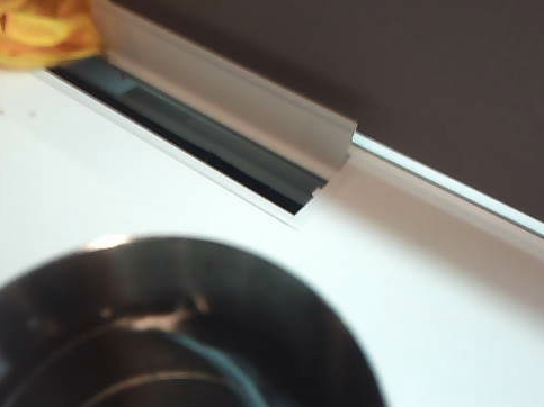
Which has the larger depth value, point (72, 165) or point (52, 37)?
point (52, 37)
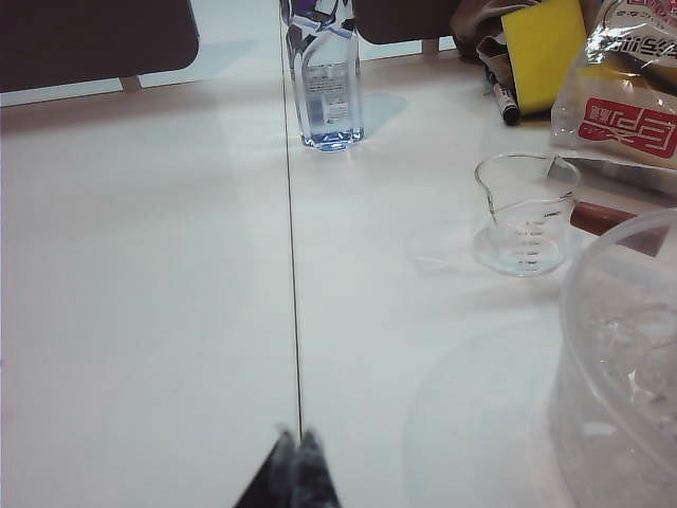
Which has the larger depth value, point (214, 491) or point (99, 300)?
point (99, 300)
